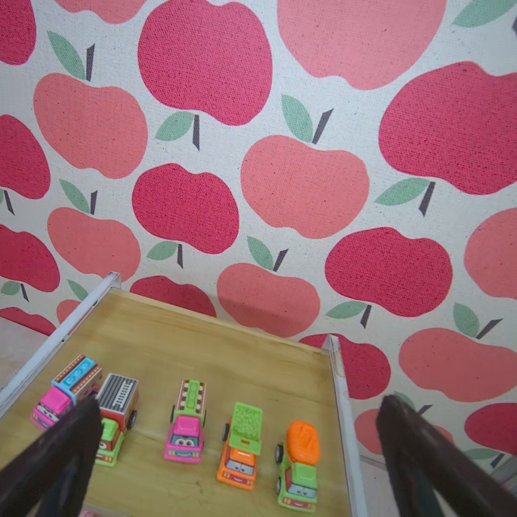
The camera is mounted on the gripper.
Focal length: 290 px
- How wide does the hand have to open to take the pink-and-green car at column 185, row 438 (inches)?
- Just about 1.1 in.
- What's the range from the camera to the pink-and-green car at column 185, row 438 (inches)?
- About 8.8 in from the camera.
